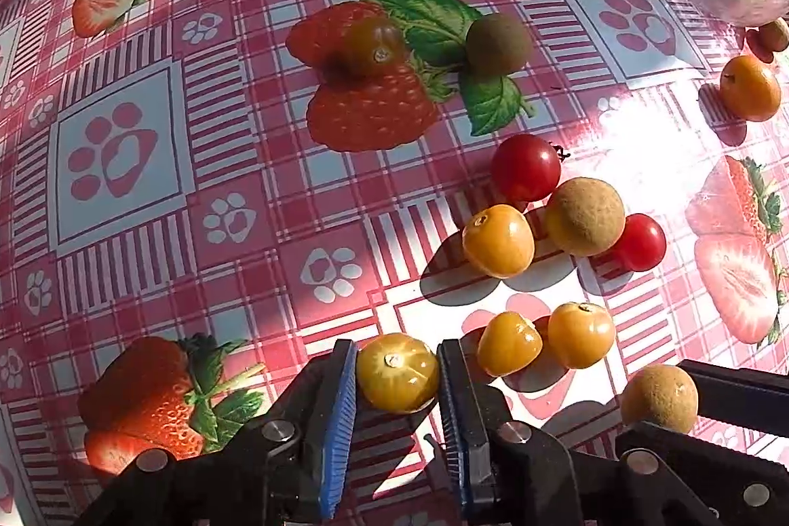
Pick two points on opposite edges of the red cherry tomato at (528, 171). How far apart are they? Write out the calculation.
True size ≈ 2.3 cm
Endpoints: (493, 156), (558, 185)
Apparent size = √((558 - 493)² + (185 - 156)²) = 71 px
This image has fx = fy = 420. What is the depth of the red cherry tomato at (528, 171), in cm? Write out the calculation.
Depth = focal length × true size / apparent size = 420 × 2.3 / 71 = 13.6 cm
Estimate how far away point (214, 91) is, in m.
0.15
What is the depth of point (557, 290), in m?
0.14
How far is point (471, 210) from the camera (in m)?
0.14
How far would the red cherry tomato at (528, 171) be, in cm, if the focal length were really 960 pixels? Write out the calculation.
Depth = focal length × true size / apparent size = 960 × 2.3 / 71 = 31.1 cm
